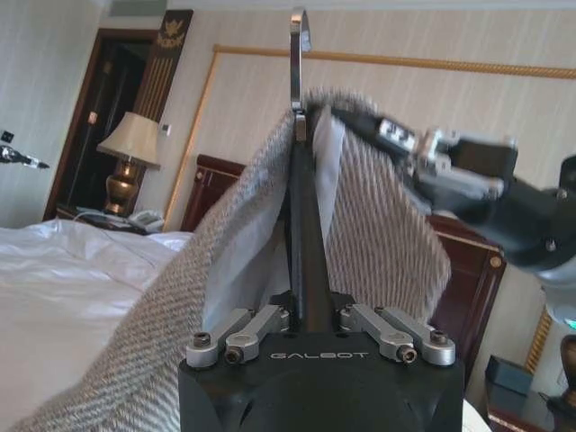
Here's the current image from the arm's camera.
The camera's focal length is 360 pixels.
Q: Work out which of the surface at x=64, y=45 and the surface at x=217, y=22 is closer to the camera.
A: the surface at x=217, y=22
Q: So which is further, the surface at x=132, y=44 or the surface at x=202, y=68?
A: the surface at x=132, y=44
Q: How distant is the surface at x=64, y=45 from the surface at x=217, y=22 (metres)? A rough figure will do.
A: about 1.5 m
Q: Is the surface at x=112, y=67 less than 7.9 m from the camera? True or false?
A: true
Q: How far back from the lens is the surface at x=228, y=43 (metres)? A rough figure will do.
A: about 2.5 m
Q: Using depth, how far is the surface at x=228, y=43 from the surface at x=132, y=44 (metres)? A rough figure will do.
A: about 1.2 m
